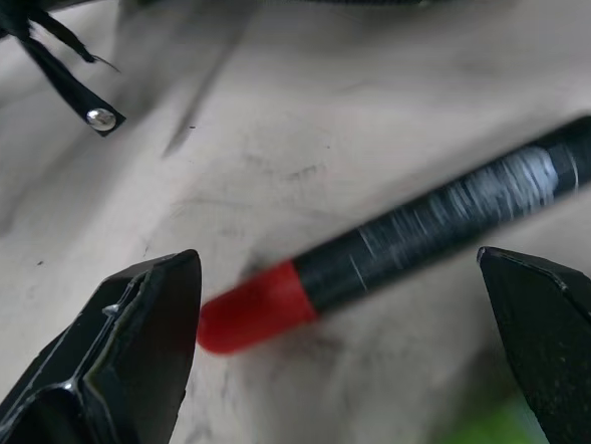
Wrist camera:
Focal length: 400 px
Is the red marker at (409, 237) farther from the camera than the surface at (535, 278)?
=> Yes.
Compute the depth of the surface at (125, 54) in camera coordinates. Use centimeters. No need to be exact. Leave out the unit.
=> 17
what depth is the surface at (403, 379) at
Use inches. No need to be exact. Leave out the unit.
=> 4
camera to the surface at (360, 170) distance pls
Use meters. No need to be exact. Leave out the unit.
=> 0.12
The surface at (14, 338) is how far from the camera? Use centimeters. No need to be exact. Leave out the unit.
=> 13
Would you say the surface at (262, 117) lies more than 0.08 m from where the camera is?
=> Yes.
